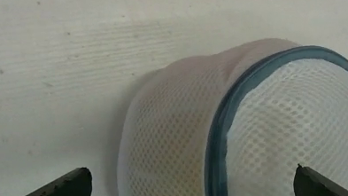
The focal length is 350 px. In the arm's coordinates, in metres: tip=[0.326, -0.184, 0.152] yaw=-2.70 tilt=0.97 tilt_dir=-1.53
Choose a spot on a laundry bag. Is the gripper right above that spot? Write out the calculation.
Laundry bag: at (282, 165)
Spot straight below the gripper: (121, 149)
Error right in the image ~ 0.049 m
Error up in the image ~ -0.001 m
Image right, in the arm's axes = (cos(yaw), sin(yaw)) = (cos(-2.70), sin(-2.70)) = (-0.904, -0.427)
Image up, in the arm's axes = (-sin(yaw), cos(yaw)) = (0.427, -0.904)
Move = error right * image right + error up * image up = 0.049 * (-0.904, -0.427) + (-0.001) * (0.427, -0.904) = (-0.045, -0.020) m
Target = tip + move = (0.326, -0.184) + (-0.045, -0.020) = (0.281, -0.204) m
Length of the move = sqrt((-0.045)**2 + (-0.020)**2) = 0.049 m
Lined up (within 0.02 m)? 0.049 >= 0.02, so no
